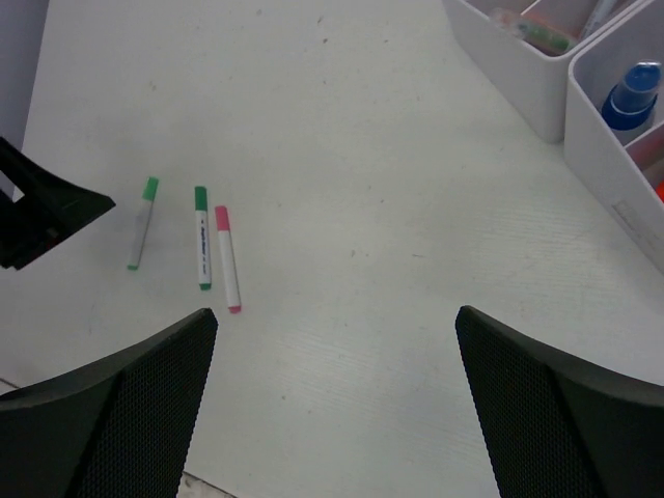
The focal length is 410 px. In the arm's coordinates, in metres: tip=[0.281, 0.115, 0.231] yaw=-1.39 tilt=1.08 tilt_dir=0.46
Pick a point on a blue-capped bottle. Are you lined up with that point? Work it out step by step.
Blue-capped bottle: pixel (628, 109)
Spot straight below the gripper: (459, 308)
Offset right in the picture: about 0.112 m
Offset up in the picture: about 0.101 m
Picture right, in the arm's axes = (cos(yaw), sin(yaw)) = (cos(-1.39), sin(-1.39)) = (0.180, -0.984)
Picture up, in the arm's axes = (-sin(yaw), cos(yaw)) = (0.984, 0.180)
Move = offset right * picture right + offset up * picture up = 0.112 * (0.180, -0.984) + 0.101 * (0.984, 0.180) = (0.120, -0.092) m
Goal = tip + move = (0.281, 0.115) + (0.120, -0.092) = (0.401, 0.023) m
Length of the move = sqrt(0.120^2 + (-0.092)^2) = 0.151 m
Lined up (within 0.02 m)? 0.151 >= 0.02, so no
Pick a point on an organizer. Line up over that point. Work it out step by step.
Organizer: pixel (531, 78)
Spot straight below the gripper: (459, 308)
Offset right in the picture: about 0.068 m
Offset up in the picture: about 0.140 m
Picture right, in the arm's axes = (cos(yaw), sin(yaw)) = (cos(-1.39), sin(-1.39)) = (0.180, -0.984)
Picture up, in the arm's axes = (-sin(yaw), cos(yaw)) = (0.984, 0.180)
Move = offset right * picture right + offset up * picture up = 0.068 * (0.180, -0.984) + 0.140 * (0.984, 0.180) = (0.150, -0.042) m
Goal = tip + move = (0.281, 0.115) + (0.150, -0.042) = (0.431, 0.073) m
Length of the move = sqrt(0.150^2 + (-0.042)^2) = 0.156 m
Lined up already (within 0.02 m)? 0.156 >= 0.02, so no
